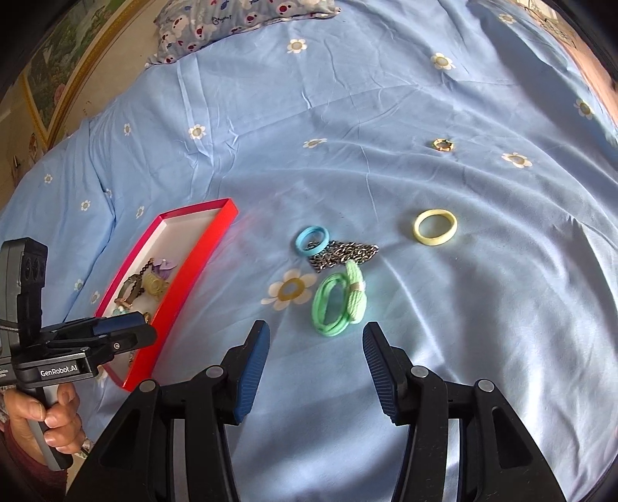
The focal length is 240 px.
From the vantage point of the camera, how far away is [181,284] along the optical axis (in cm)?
24.1

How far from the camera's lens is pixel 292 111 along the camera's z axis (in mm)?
437

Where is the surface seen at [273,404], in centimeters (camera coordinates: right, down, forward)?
(-2.5, 8.7, 12.9)

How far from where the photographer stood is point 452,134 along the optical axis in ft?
0.915

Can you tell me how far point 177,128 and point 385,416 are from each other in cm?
70.2

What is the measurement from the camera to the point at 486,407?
5.1 cm

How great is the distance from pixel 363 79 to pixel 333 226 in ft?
1.217

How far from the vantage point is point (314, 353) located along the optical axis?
15.0cm

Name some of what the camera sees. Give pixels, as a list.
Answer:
- blue ring (312, 239)
- patterned pillow (240, 17)
- silver chain (343, 253)
- pale yellow ring (435, 228)
- small gold ring (442, 145)
- green hair tie (338, 303)

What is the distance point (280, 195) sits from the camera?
311mm

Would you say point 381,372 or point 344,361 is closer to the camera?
point 381,372

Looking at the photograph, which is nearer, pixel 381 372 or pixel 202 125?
pixel 381 372

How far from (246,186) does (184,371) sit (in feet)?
0.966

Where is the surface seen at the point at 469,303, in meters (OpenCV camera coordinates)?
(0.102, 0.025, 0.131)

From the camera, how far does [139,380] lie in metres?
0.174

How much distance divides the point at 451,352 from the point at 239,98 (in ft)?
2.034

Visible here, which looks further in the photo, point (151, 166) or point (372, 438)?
point (151, 166)

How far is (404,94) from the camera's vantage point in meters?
0.340
